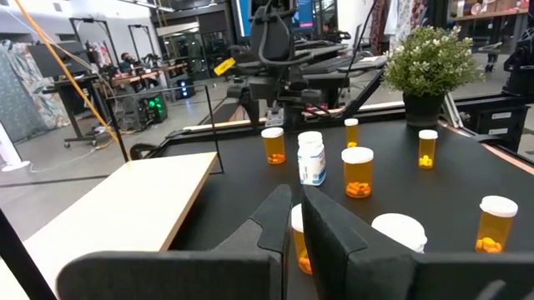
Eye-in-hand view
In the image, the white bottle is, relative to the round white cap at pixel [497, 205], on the left.
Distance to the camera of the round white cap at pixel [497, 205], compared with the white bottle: closer.
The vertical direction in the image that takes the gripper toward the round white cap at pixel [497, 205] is down.
